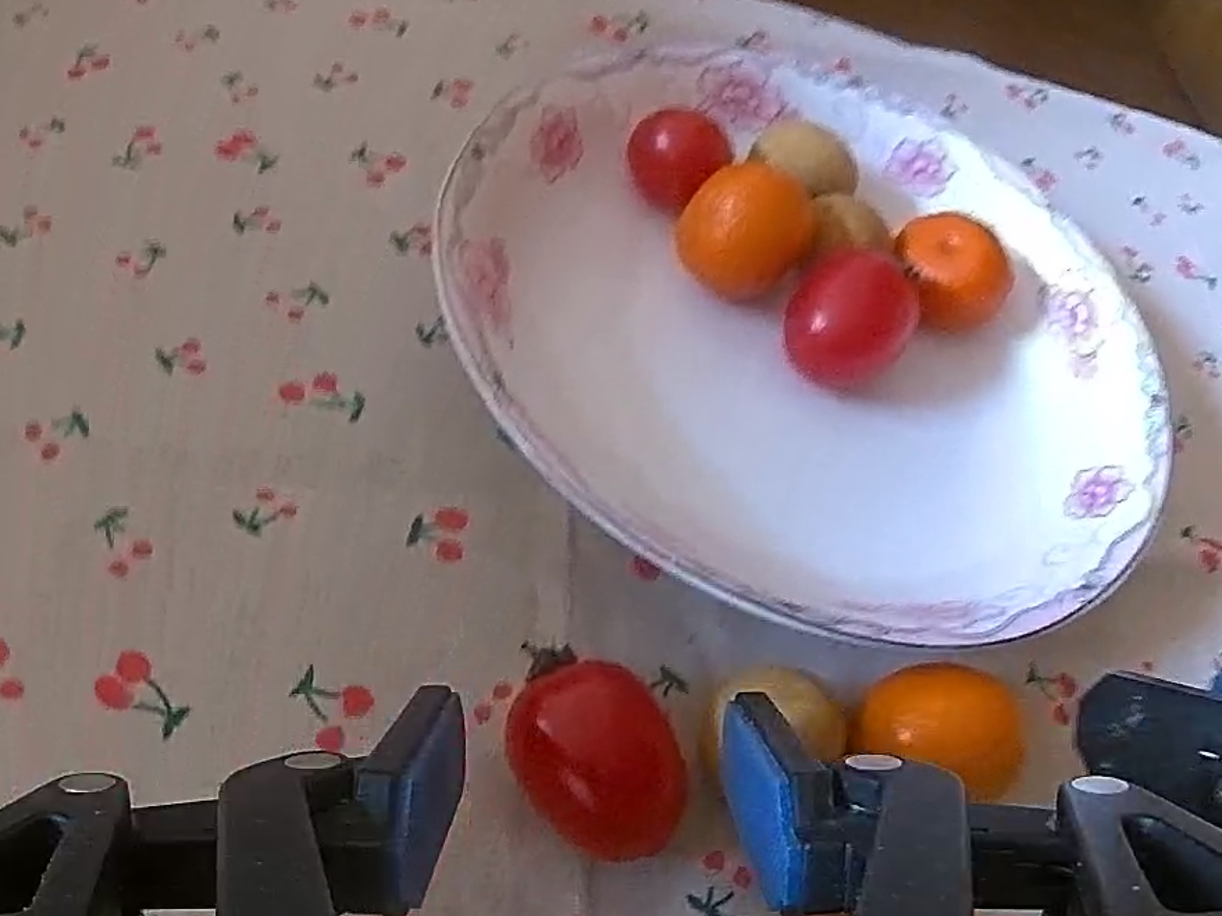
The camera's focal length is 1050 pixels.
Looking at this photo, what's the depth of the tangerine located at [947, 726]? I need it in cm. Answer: 18.3
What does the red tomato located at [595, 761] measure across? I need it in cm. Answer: 2.8
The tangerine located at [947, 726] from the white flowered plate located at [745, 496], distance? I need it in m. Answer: 0.071
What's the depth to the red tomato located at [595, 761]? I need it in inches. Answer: 6.8
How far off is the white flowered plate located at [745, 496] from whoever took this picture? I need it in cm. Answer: 23.0
